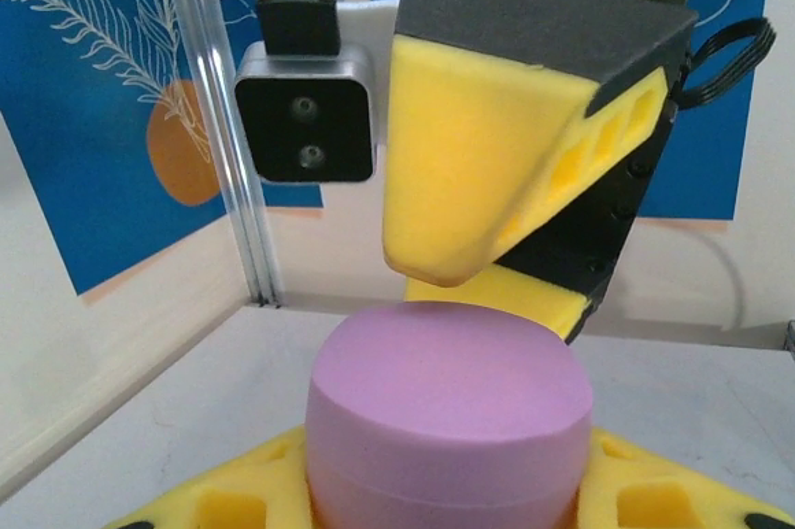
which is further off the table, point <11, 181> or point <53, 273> Point <11, 181> is higher.
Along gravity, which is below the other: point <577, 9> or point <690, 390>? Point <690, 390> is lower.
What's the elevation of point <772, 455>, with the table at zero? It's 0.0 cm up.
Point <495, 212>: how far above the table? It's 33.5 cm up.
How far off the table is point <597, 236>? Its height is 30.0 cm.
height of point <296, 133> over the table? Its height is 33.4 cm.
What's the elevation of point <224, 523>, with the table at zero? It's 30.6 cm up.
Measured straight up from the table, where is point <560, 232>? It's 30.0 cm up.
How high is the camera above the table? The camera is at 36.4 cm.
